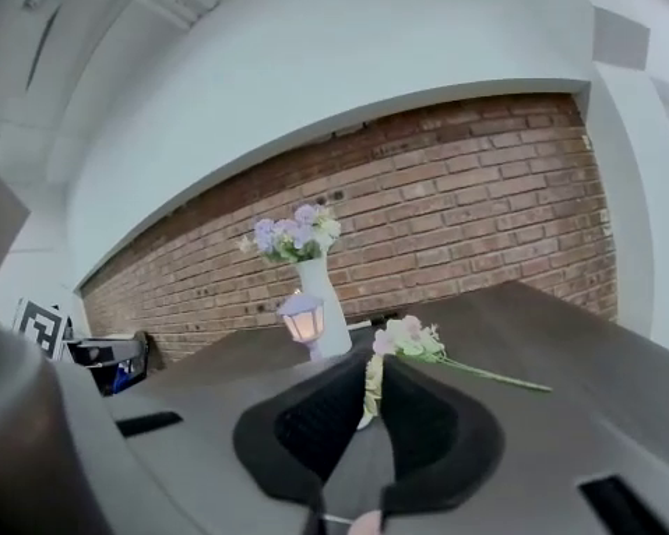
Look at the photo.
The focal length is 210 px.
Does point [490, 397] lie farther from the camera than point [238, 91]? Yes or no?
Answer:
no
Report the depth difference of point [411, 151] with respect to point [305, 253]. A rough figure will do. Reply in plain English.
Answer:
The depth of point [411, 151] exceeds that of point [305, 253] by 0.18 m.
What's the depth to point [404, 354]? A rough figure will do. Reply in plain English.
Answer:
From the viewpoint of this photo, point [404, 354] is 0.32 m away.
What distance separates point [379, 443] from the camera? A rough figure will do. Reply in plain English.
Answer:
Looking through the camera, point [379, 443] is about 0.21 m away.
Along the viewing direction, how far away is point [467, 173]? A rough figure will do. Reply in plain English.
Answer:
The z-distance from the camera to point [467, 173] is 0.57 m.
